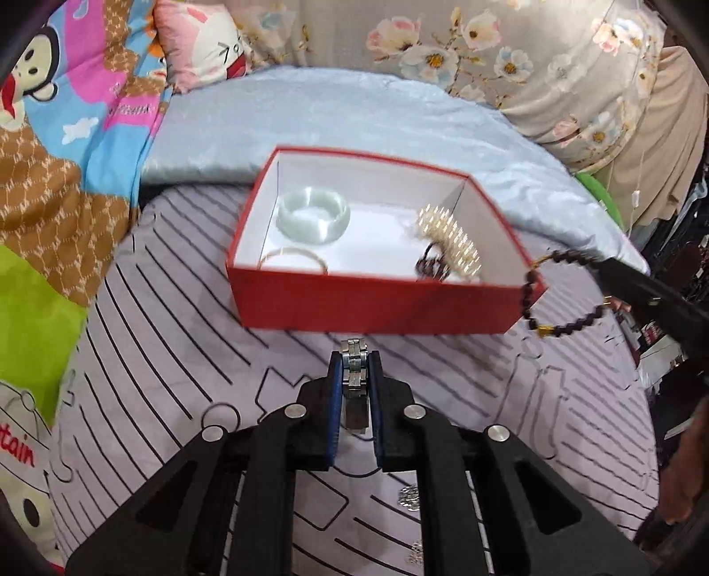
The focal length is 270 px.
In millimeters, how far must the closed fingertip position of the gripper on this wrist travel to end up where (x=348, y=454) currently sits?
70

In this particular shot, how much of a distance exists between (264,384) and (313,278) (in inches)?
3.13

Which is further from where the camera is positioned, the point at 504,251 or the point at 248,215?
the point at 504,251

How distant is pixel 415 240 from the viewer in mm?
286

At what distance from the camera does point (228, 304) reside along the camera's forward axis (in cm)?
19.5

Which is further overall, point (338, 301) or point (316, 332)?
point (316, 332)

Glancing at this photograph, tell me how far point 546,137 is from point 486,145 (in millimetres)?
676

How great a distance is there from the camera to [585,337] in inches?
9.48

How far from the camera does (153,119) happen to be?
28.6 cm

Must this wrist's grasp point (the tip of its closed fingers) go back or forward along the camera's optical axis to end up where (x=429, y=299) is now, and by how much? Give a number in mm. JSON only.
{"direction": "forward", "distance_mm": 41}

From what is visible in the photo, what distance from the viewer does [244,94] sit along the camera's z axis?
47.7 cm

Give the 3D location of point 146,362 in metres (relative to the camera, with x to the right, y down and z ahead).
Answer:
(-0.149, 0.053, 0.148)

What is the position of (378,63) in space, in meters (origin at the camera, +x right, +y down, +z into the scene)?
(0.087, -0.828, 0.750)

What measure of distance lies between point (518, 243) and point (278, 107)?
1.544 ft

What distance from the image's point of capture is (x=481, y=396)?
0.597 feet

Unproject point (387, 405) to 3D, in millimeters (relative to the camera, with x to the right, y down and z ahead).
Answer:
(10, 37, 81)

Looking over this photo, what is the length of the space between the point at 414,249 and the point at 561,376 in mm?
207

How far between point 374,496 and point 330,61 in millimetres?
1138

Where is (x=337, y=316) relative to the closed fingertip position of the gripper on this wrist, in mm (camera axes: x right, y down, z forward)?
(-11, -16, 50)

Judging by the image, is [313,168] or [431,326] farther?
[313,168]

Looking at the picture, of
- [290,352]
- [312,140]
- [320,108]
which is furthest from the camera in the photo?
[320,108]

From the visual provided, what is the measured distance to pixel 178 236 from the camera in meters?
0.229

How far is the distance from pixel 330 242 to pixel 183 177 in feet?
0.681

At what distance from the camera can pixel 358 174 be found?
0.287m

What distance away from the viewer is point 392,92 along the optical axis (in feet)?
2.332

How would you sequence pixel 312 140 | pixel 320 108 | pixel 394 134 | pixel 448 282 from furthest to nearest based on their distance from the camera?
1. pixel 320 108
2. pixel 394 134
3. pixel 312 140
4. pixel 448 282

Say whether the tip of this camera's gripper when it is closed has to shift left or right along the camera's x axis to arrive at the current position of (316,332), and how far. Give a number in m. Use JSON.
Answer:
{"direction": "left", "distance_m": 0.028}
